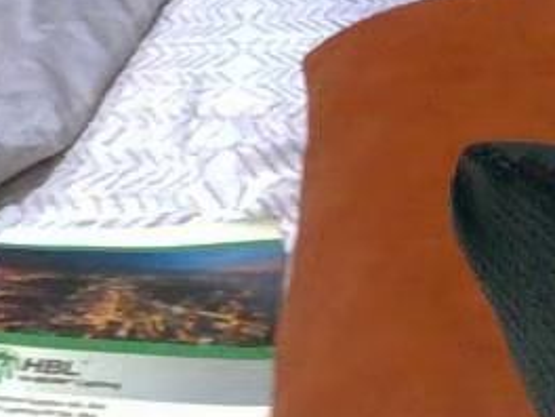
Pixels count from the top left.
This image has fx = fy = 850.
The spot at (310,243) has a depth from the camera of 19 in.
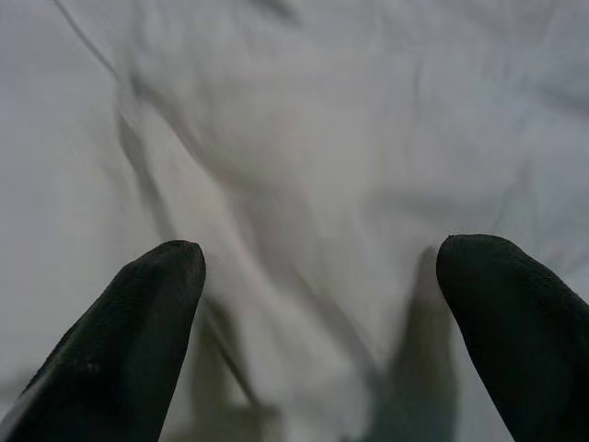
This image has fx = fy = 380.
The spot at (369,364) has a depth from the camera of 4 in.
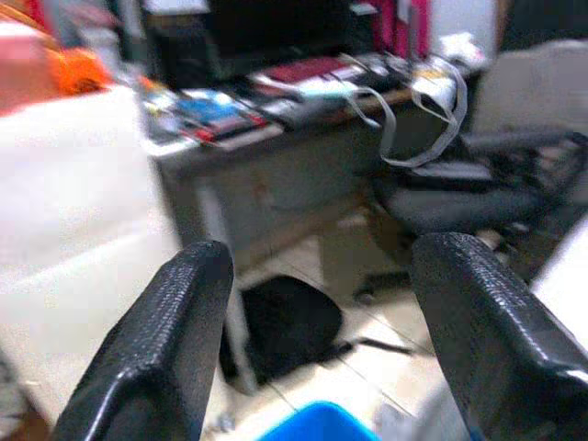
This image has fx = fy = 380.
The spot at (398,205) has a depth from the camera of 38 in.
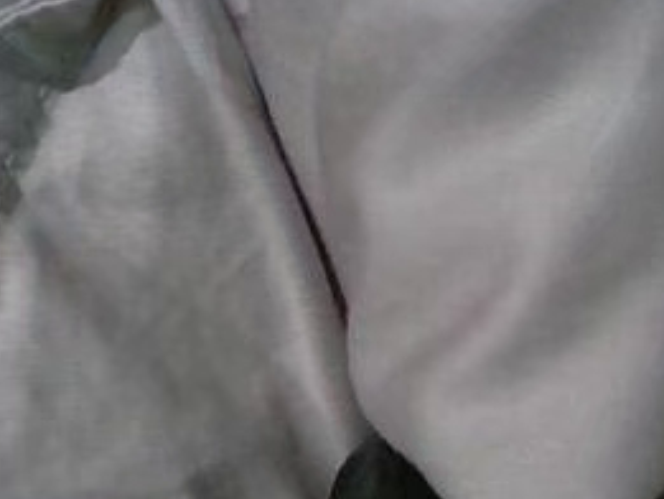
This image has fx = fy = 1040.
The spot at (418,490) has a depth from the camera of 3 in.
